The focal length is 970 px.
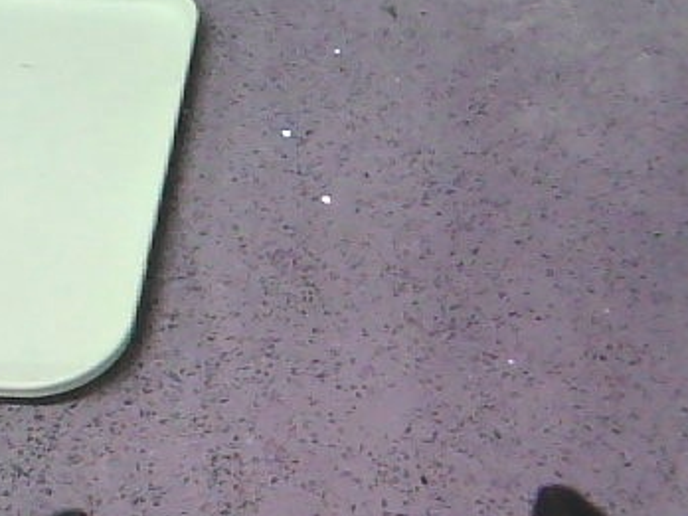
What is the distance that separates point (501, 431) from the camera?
34.4 cm

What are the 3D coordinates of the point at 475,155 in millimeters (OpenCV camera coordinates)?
(59, -46, 447)

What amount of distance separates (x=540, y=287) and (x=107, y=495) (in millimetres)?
186

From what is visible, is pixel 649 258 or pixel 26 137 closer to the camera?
pixel 649 258

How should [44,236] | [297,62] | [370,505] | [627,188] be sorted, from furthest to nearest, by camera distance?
[297,62] → [627,188] → [44,236] → [370,505]

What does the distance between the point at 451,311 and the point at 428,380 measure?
0.04 metres

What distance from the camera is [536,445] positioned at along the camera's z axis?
341 millimetres

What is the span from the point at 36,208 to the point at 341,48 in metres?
0.18

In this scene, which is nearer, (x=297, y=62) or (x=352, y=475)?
(x=352, y=475)

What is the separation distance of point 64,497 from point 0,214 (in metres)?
0.14

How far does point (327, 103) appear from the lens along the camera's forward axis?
1.539ft

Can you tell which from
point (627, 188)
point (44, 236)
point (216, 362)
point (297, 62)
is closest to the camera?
point (216, 362)

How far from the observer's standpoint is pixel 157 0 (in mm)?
513

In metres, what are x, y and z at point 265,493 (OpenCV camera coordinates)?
(-0.026, 0.079, 0.323)

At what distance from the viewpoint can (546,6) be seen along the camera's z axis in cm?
53.1

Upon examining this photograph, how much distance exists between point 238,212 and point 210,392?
95 mm

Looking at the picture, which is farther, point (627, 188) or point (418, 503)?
point (627, 188)

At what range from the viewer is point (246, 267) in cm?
39.4

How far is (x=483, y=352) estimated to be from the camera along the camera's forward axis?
368 mm

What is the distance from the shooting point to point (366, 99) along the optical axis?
47.2cm

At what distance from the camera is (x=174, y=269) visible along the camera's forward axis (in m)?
0.39

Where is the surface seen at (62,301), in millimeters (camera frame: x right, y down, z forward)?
(-110, 17, 375)

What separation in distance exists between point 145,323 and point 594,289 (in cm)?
17.8
